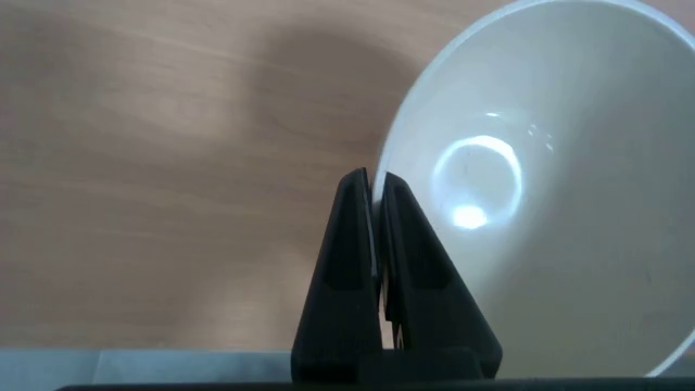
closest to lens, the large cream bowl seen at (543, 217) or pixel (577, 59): pixel (577, 59)
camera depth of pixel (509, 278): 7 inches
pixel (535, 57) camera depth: 6 inches
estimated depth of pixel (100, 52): 6 inches
